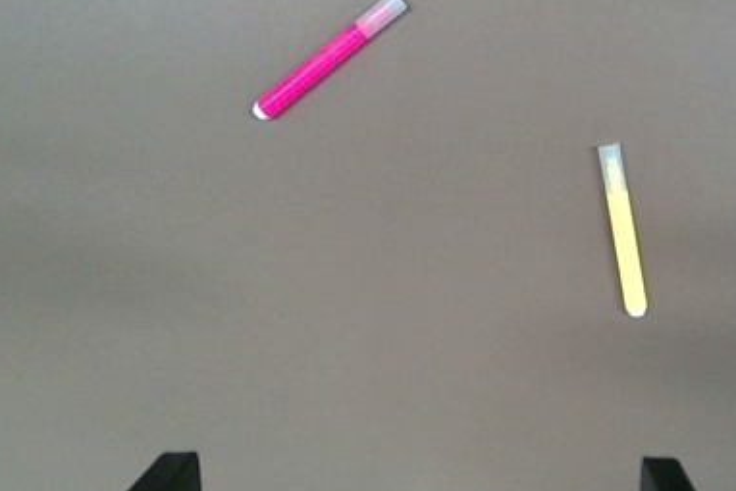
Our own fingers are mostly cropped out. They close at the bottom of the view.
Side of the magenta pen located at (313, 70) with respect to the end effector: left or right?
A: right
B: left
B
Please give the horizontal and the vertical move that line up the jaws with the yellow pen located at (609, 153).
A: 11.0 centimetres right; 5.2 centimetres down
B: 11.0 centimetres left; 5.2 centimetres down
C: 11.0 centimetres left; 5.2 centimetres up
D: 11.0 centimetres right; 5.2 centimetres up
D
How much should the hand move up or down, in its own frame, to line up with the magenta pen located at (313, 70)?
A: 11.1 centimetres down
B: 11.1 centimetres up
B
